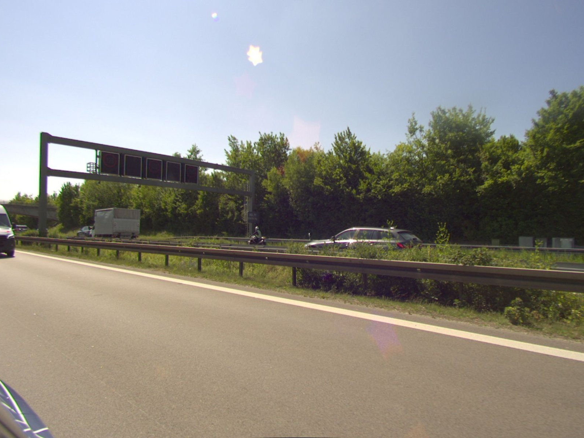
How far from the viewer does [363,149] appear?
37.2m

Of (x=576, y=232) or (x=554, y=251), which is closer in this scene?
(x=554, y=251)

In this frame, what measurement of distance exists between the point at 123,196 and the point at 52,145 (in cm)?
4750

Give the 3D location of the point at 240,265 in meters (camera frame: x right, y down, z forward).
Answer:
(-1.46, 1.29, 10.38)

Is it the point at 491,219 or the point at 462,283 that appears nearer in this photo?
the point at 462,283

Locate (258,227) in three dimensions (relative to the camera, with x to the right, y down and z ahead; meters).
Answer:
(-4.07, 0.96, 44.17)

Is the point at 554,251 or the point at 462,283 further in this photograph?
the point at 554,251

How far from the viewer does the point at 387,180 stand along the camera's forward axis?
32042mm

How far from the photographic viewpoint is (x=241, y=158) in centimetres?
5294

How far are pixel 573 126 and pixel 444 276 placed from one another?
2458cm

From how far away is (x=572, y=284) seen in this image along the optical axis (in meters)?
5.30

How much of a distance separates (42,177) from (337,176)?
78.7ft

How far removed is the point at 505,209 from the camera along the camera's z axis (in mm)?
25642

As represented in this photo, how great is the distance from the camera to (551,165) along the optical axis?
23.6m

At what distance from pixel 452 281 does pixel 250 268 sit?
6483mm

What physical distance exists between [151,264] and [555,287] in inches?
502

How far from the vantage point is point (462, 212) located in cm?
2877

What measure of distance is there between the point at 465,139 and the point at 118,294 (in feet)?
103

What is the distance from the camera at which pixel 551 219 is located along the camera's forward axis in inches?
931

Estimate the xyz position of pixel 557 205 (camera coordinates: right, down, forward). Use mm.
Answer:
(17100, -841, 23100)

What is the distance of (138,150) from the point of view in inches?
1259

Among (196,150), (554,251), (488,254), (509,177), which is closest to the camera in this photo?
(488,254)

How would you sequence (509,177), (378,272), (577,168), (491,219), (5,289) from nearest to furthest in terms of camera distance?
(378,272) → (5,289) → (577,168) → (509,177) → (491,219)
